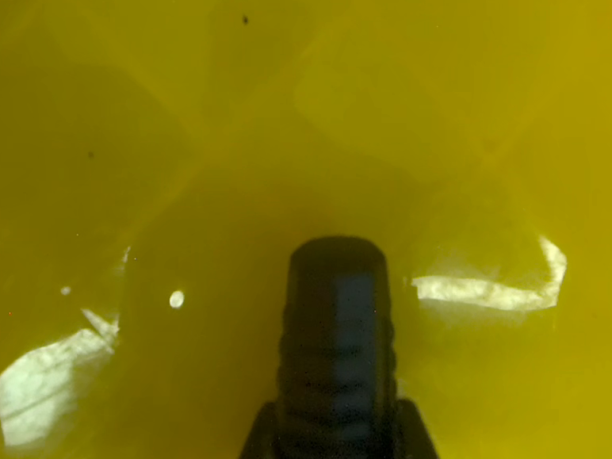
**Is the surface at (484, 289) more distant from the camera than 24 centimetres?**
No.

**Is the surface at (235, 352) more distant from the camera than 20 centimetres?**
No.

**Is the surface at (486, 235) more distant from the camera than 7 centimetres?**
Yes.

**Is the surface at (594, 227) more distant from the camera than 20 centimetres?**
No.

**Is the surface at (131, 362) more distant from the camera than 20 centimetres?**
No.

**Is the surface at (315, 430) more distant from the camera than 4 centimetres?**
Yes.

